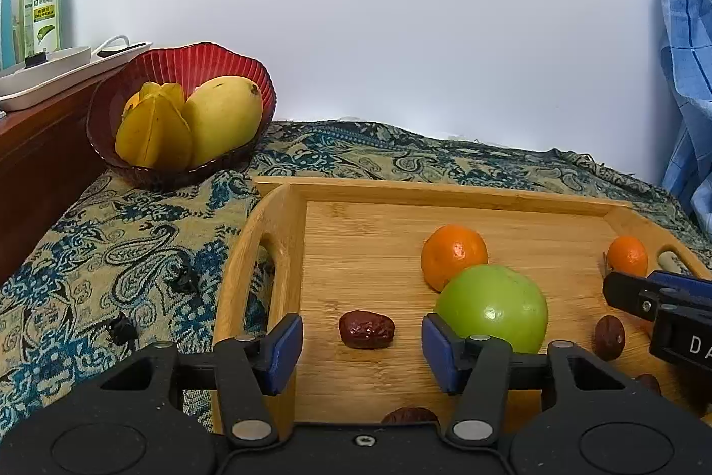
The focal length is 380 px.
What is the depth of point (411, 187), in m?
0.312
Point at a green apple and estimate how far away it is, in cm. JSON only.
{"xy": [491, 299], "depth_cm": 16.0}
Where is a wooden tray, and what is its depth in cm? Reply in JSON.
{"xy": [342, 242], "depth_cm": 26.9}
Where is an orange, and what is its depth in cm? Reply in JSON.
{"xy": [452, 249], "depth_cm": 21.5}
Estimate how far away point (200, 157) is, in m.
0.340
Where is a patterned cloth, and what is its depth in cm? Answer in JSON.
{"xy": [109, 258], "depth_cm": 24.6}
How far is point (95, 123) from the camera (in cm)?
32.4
